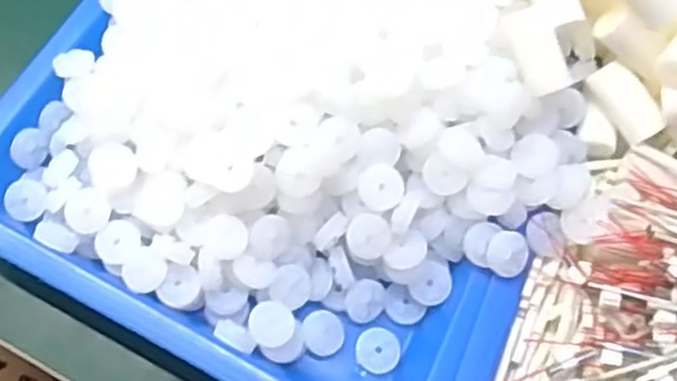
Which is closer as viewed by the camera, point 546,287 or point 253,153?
point 253,153

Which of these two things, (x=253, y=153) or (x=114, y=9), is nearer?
(x=253, y=153)

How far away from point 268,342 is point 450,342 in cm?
8.4

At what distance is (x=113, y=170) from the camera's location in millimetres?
355

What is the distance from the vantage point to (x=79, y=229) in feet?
1.142

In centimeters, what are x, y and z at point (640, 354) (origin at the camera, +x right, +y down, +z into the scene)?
(13.6, 7.3, 35.0)

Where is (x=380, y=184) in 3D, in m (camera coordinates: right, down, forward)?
(0.019, -0.003, 0.348)

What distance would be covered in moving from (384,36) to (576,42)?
0.098m

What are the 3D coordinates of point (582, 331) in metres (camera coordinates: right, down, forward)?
(0.114, 0.066, 0.364)

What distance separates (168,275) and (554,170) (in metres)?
0.189

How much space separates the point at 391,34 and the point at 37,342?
0.743 ft

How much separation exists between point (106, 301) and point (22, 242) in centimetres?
4.8

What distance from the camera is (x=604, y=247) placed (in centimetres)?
36.4

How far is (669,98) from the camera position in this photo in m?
0.352

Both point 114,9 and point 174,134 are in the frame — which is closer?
point 174,134

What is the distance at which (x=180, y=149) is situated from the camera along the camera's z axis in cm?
34.1

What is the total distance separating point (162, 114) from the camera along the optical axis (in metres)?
0.349

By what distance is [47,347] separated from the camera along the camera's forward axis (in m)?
0.354

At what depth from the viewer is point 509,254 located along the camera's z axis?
0.349 meters

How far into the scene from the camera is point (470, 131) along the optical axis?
35.1 cm

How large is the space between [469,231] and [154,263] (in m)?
0.151
